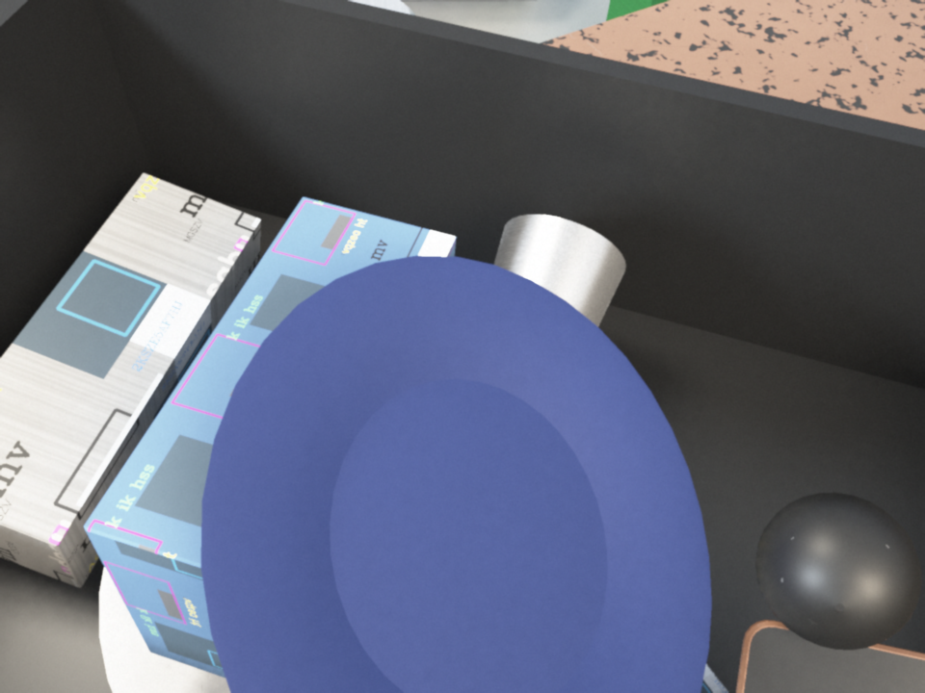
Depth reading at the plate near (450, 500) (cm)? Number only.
28.2
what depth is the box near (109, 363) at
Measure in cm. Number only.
42.2
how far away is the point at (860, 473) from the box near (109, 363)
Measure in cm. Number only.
40.7
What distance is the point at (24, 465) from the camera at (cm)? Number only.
38.8
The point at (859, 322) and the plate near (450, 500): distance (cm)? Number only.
31.7
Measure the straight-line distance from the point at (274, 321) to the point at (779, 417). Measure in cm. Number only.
32.2
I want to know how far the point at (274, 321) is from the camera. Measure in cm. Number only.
30.7
